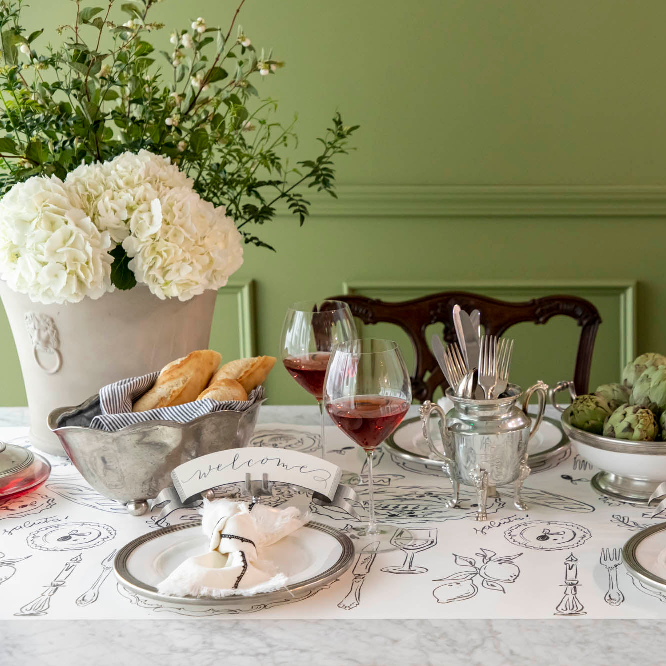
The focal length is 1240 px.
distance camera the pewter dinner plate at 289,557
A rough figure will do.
roughly 146 centimeters
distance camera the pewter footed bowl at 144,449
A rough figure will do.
roughly 160 centimeters
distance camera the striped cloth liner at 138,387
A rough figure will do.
roughly 174 centimeters
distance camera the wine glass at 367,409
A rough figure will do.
roughly 150 centimeters
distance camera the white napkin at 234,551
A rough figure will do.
roughly 141 centimeters
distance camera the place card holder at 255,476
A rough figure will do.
roughly 158 centimeters
